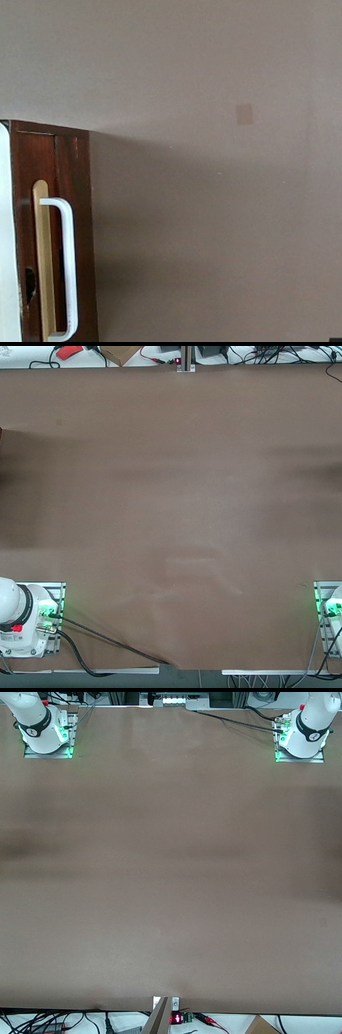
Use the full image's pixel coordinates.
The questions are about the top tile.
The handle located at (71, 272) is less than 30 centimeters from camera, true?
No
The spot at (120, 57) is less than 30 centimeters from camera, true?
No
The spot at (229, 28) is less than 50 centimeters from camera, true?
No
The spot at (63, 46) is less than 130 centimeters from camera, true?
Yes
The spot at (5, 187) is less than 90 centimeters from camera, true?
Yes
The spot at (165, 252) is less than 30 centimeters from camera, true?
No
